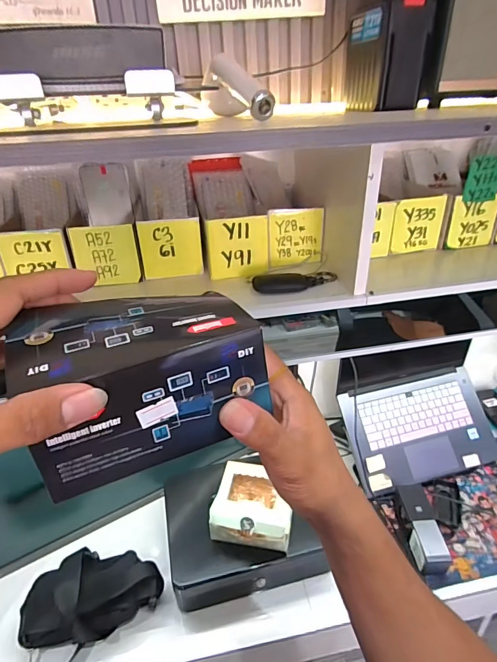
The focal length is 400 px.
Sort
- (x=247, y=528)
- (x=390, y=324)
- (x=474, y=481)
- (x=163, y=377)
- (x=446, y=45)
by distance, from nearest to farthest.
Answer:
(x=163, y=377) → (x=446, y=45) → (x=247, y=528) → (x=474, y=481) → (x=390, y=324)

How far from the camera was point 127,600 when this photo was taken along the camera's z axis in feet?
2.17

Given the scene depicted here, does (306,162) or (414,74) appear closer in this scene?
(414,74)

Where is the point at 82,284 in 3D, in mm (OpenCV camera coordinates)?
(-103, -29, 249)

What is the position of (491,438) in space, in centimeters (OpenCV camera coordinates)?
(57.6, 25.5, 94.4)

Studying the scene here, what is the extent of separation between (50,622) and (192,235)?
63.1 cm

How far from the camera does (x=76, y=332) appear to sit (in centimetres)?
22.8

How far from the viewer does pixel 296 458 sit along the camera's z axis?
251mm

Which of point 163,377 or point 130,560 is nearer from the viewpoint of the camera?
point 163,377

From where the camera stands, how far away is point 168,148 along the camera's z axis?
0.36 meters

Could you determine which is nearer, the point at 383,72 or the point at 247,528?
the point at 383,72

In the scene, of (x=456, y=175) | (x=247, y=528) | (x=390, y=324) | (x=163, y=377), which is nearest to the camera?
(x=163, y=377)

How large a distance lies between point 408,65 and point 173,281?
446 millimetres

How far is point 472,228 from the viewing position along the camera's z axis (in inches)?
26.66

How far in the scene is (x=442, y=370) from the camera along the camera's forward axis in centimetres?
97.7

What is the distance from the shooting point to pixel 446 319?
1742 mm

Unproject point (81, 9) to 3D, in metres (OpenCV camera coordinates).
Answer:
(-0.252, -0.486, 0.603)

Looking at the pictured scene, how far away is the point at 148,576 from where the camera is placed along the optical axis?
2.270 feet

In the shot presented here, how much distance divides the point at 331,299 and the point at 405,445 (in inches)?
20.48

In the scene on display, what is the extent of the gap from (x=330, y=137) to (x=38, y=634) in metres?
0.81

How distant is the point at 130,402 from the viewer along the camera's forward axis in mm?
217

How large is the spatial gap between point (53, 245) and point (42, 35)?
0.26m

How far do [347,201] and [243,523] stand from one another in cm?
53.4
